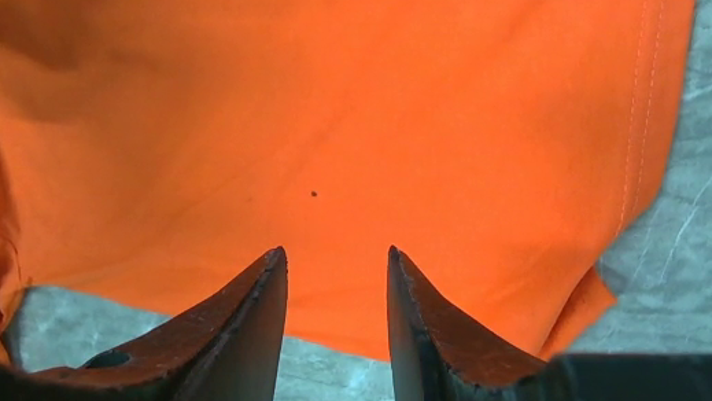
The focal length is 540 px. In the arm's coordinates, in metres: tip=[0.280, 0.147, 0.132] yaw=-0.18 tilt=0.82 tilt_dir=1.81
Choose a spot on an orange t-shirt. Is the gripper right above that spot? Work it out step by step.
Orange t-shirt: at (225, 65)
Going straight down, the gripper lands at: (447, 201)
Gap right in the image ≈ -0.124 m
Gap up in the image ≈ 0.069 m
Image right, in the arm's axes = (cos(yaw), sin(yaw)) = (cos(-0.18), sin(-0.18)) = (0.984, -0.179)
Image up, in the arm's axes = (-sin(yaw), cos(yaw)) = (0.179, 0.984)
Move = gap right × image right + gap up × image up = -0.124 × (0.984, -0.179) + 0.069 × (0.179, 0.984) = (-0.110, 0.090) m
Goal = tip + move = (0.280, 0.147) + (-0.110, 0.090) = (0.170, 0.237) m
Length of the move = √((-0.110)² + 0.090²) = 0.142 m
Lined up (within 0.02 m)? 0.142 ≥ 0.02, so no
